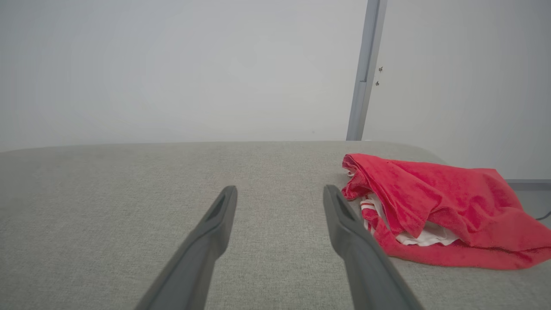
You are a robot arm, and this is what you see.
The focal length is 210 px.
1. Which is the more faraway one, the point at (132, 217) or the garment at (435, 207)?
the point at (132, 217)
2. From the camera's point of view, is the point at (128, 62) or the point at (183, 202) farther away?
the point at (128, 62)
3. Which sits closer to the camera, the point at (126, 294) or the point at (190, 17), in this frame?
the point at (126, 294)
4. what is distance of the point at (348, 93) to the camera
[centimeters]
57.7 cm
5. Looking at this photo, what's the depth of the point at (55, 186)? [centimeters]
32.0 cm
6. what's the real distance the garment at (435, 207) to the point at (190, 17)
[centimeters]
56.2 cm
